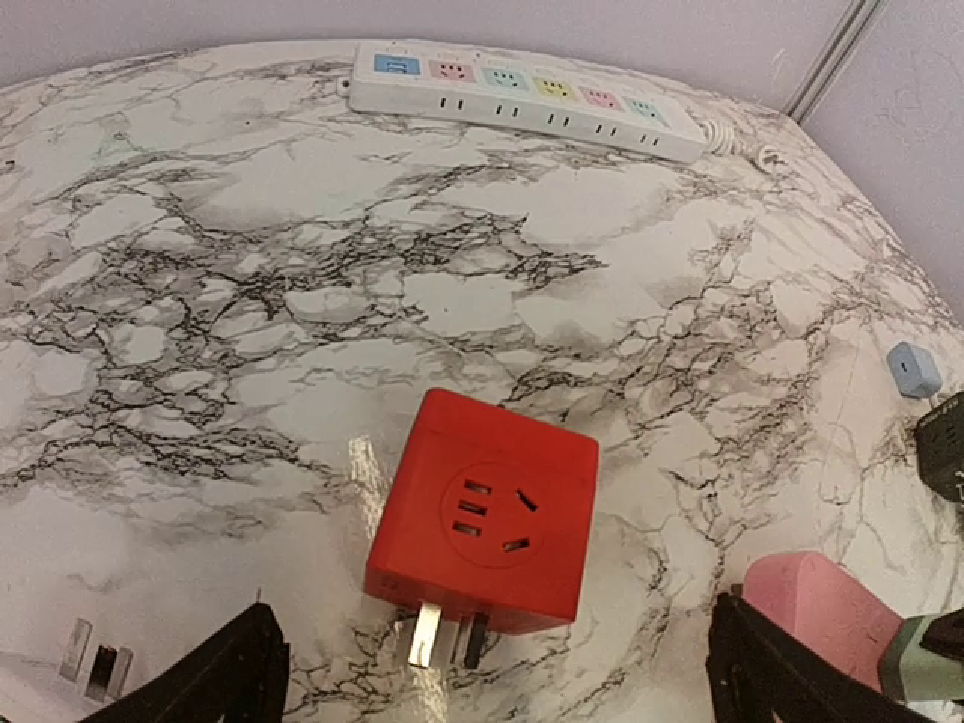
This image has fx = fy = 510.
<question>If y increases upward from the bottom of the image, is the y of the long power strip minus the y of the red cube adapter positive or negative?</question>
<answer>Positive.</answer>
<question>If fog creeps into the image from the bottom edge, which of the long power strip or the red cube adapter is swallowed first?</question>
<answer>The red cube adapter.</answer>
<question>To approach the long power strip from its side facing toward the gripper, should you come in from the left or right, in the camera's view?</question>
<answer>Right.</answer>
